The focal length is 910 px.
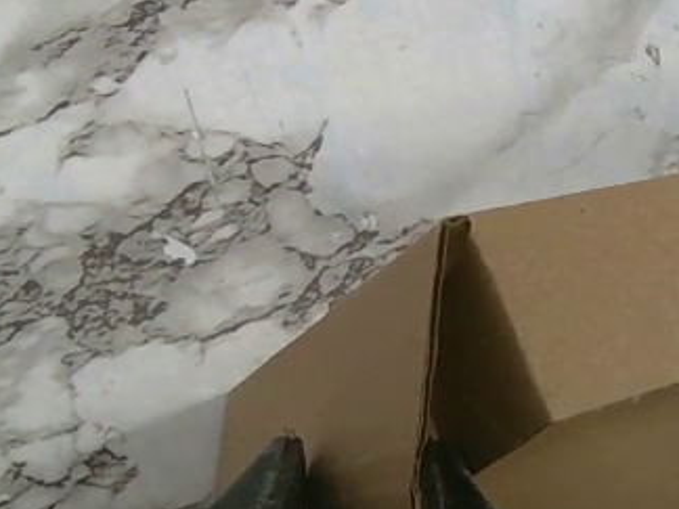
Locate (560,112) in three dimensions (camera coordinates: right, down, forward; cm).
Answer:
(7.3, -4.6, 29.8)

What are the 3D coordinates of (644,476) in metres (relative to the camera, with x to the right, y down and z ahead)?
(0.095, 0.069, 0.272)

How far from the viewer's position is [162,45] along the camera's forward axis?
0.254 metres

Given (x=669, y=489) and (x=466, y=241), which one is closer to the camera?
(x=466, y=241)

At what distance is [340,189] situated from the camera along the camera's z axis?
0.858ft

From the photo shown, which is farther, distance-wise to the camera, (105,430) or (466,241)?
(105,430)

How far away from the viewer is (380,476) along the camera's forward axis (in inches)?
5.00

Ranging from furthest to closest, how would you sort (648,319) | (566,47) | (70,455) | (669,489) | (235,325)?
(566,47), (669,489), (235,325), (70,455), (648,319)

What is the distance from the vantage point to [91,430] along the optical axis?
22.0 cm

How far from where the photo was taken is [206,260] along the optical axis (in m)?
0.242

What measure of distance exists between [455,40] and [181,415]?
0.145 metres

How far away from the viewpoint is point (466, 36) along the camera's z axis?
11.47 inches

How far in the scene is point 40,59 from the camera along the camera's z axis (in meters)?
0.240

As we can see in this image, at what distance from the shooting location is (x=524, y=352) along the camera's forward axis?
11.0cm

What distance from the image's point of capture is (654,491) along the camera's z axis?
272 mm

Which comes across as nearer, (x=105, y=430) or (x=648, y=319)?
(x=648, y=319)

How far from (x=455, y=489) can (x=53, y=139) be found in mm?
161

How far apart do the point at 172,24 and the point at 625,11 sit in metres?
0.160

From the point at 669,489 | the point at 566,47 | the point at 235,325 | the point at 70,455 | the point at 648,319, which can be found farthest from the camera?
the point at 566,47

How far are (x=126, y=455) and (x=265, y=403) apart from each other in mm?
52

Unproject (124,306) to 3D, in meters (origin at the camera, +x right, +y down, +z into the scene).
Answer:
(-0.053, 0.014, 0.231)

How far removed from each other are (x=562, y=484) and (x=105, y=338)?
136 millimetres

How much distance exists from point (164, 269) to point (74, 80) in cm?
5.3
